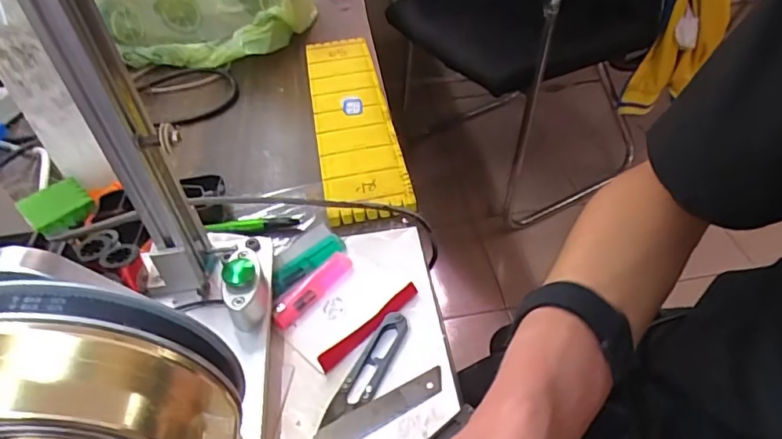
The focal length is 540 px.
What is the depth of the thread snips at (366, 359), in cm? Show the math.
Edges: (395, 313), (325, 427)
Physical span across the view ≈ 9.3 cm
Apparent span = sqrt((395 - 325)^2 + (427 - 313)^2) = 134 px
Distance = focal length * physical span / apparent span = 540 * 9.3 / 134 = 37.5 cm
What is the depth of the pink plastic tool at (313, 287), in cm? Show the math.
Edges: (274, 323), (348, 256)
Physical span across the view ≈ 7.9 cm
Apparent span = sqrt((348 - 274)^2 + (323 - 256)^2) = 100 px
Distance = focal length * physical span / apparent span = 540 * 7.9 / 100 = 42.7 cm
